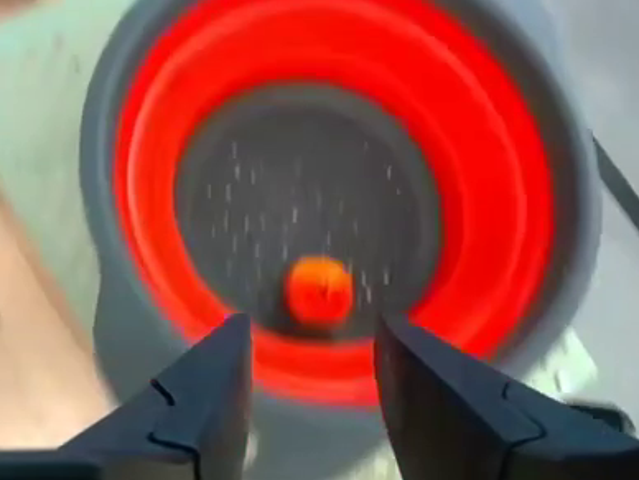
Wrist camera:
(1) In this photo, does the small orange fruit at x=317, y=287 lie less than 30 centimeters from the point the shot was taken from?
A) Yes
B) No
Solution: A
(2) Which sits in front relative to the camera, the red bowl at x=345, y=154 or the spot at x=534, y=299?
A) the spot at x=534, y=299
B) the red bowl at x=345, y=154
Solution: A
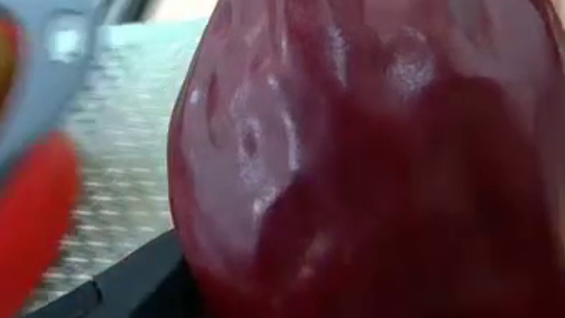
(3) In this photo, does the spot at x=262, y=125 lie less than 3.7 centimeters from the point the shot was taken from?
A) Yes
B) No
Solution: B
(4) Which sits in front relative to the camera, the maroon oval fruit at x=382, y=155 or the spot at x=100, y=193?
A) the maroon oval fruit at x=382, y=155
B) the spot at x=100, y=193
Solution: A
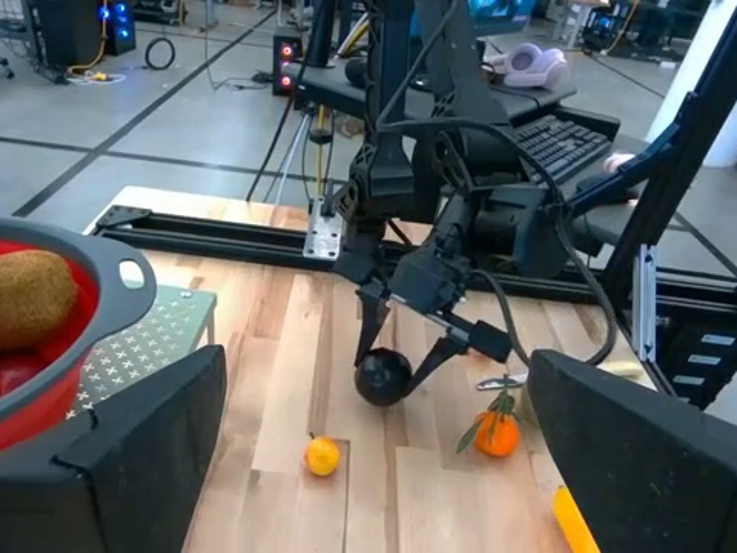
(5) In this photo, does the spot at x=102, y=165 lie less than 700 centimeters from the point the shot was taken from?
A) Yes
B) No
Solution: A
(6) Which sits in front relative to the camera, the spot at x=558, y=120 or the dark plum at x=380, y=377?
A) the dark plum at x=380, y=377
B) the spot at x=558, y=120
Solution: A
